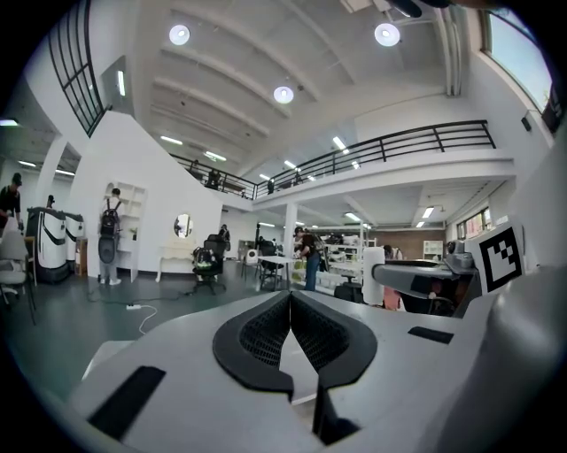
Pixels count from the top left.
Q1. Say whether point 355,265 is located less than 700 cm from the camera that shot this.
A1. Yep

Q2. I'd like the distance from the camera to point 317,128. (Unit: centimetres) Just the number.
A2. 378.6

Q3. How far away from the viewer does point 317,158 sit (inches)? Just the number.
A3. 142.5

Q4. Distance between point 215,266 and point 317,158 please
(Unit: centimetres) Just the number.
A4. 379.5

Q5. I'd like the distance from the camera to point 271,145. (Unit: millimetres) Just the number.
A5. 5248

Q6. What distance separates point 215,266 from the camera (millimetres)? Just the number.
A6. 2411

